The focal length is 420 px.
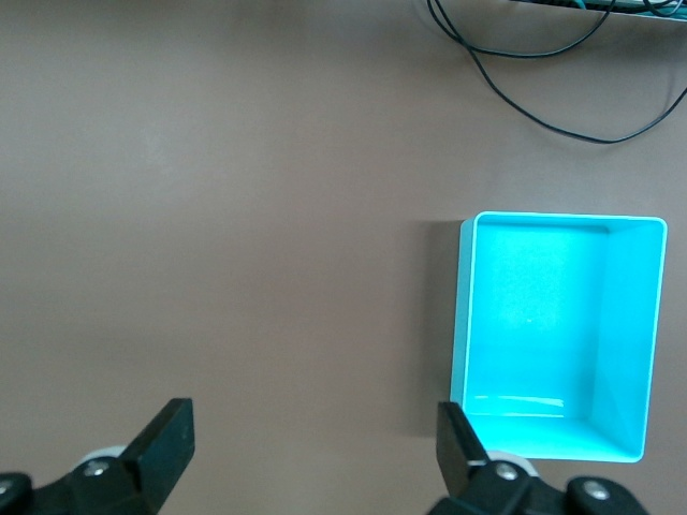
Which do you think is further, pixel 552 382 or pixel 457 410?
pixel 552 382

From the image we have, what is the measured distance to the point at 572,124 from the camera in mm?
595

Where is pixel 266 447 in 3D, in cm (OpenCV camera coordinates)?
(-12.4, 29.4, 64.3)

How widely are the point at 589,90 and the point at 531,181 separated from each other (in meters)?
0.15

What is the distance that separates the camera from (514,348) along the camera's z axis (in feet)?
2.05

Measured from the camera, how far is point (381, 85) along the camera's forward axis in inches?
23.37

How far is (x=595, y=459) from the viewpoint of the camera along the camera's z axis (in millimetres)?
530

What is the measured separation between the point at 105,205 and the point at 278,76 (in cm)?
31.8

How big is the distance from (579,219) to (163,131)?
22.98 inches

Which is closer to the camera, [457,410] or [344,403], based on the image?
[457,410]

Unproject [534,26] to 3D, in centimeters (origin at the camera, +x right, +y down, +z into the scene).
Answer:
(26.6, -33.0, 58.3)

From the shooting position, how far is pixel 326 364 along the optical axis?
63.0cm

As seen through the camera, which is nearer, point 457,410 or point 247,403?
point 457,410

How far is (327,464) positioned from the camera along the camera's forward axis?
2.113ft

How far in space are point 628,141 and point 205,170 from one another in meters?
0.62

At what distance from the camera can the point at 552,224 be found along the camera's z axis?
0.61 metres

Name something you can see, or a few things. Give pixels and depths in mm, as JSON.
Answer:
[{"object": "box", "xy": [559, 322], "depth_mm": 620}]

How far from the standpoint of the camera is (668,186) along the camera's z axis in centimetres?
60.1
